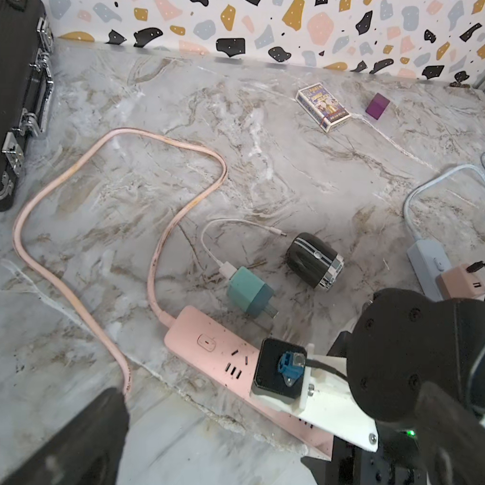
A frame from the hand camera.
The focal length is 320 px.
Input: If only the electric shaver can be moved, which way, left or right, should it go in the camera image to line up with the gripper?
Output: Left
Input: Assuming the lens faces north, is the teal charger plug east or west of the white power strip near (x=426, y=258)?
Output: West
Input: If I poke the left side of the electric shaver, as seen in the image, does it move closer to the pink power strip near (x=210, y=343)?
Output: No
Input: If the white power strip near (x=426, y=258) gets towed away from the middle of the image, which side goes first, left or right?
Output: Right
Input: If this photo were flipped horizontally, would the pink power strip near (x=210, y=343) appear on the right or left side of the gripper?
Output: Right
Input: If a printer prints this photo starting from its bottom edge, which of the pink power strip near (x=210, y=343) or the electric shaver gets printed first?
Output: The pink power strip
